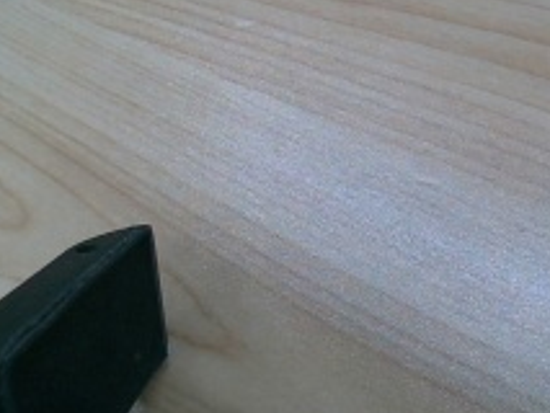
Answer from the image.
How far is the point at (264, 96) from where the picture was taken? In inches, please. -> Roughly 4.9 in
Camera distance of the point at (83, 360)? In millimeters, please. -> Roughly 71 mm
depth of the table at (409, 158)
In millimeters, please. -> Roughly 111 mm
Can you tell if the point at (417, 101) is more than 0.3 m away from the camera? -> No
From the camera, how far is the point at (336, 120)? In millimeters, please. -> Roughly 118 mm
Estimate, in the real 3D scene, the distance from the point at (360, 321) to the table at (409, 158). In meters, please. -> Roughly 0.035 m
